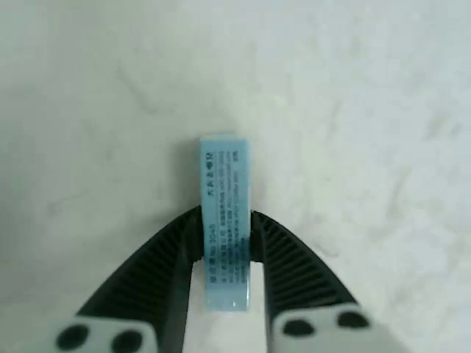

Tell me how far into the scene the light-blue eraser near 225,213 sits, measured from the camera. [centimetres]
12.2 cm.
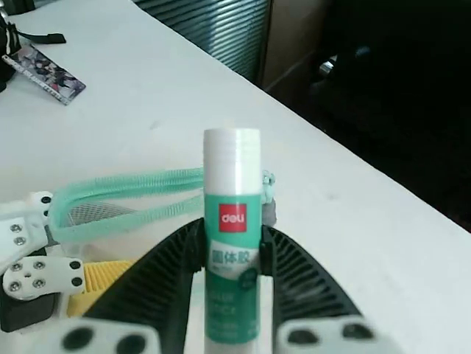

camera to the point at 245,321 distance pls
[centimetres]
12.7 cm.
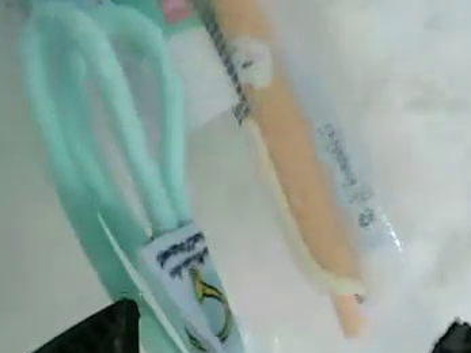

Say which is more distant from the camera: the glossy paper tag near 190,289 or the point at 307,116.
The point at 307,116.
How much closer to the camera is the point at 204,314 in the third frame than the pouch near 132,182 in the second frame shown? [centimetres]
7.4 cm.
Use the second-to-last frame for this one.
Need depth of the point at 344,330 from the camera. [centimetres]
7.7 cm.
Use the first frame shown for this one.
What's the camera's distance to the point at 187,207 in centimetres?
13.7 cm.
